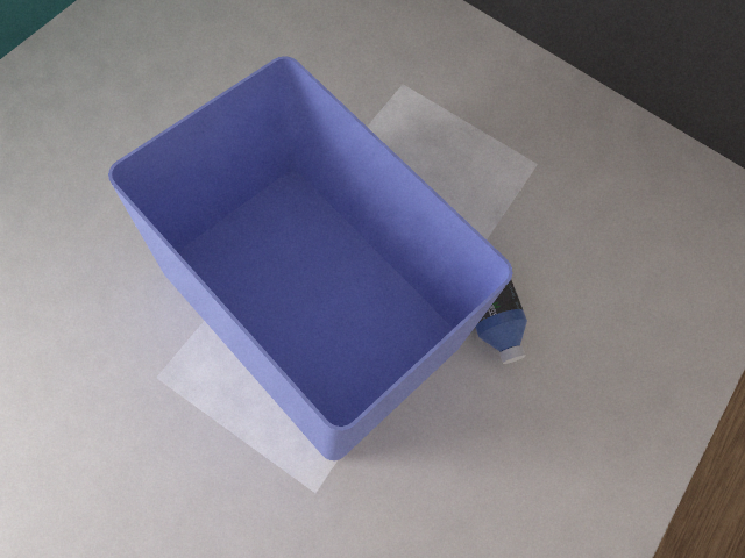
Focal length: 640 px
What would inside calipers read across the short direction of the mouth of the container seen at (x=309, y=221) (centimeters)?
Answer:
23.2
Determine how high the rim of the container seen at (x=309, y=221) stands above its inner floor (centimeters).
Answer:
23.3
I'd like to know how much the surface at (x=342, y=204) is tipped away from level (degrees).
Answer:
90
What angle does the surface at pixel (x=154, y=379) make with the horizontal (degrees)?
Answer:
1
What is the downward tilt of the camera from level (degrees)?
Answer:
67
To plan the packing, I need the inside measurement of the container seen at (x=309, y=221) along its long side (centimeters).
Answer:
34.4
